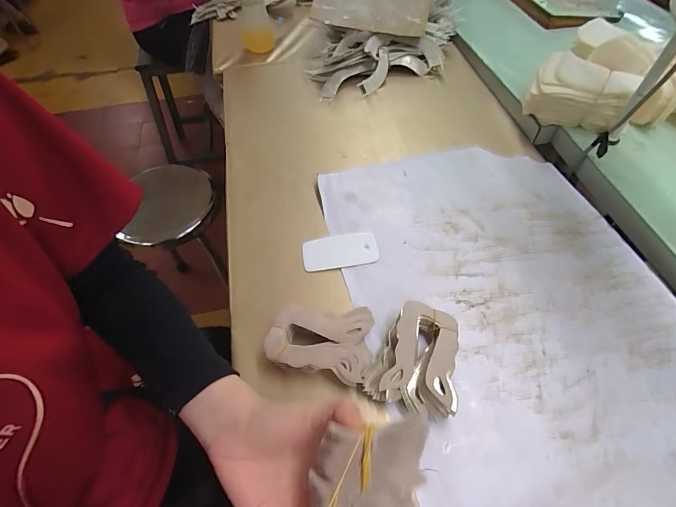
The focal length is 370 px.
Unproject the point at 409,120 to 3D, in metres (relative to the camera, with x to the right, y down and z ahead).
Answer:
(0.128, -0.239, 0.656)

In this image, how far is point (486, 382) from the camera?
40.5 cm

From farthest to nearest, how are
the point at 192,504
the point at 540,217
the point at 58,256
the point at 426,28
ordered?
the point at 426,28, the point at 540,217, the point at 192,504, the point at 58,256

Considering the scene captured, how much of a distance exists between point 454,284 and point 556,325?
126 millimetres

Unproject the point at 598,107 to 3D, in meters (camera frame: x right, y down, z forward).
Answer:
(0.390, -0.219, 0.547)

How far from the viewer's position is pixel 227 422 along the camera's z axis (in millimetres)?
288

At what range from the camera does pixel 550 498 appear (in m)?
0.34

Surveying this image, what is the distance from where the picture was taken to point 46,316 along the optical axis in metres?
0.26

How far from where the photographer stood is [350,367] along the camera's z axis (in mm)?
386

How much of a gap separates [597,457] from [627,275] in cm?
23.8

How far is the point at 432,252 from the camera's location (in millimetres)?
506

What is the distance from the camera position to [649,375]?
0.40 meters

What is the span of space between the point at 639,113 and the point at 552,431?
0.49 m

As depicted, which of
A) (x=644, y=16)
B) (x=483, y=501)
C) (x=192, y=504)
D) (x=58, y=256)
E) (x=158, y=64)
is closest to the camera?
(x=58, y=256)

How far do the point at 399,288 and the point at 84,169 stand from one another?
0.35 metres

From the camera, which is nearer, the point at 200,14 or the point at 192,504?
the point at 192,504

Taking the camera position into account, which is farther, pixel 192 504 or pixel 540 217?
pixel 540 217

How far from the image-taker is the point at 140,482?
1.222 feet

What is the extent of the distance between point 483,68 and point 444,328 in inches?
22.52

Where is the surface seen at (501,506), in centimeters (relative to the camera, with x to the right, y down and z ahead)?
(15.0, 23.1, 33.4)

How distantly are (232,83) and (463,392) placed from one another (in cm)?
71.5

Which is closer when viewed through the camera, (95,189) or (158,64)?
(95,189)

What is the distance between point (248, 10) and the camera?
862 millimetres
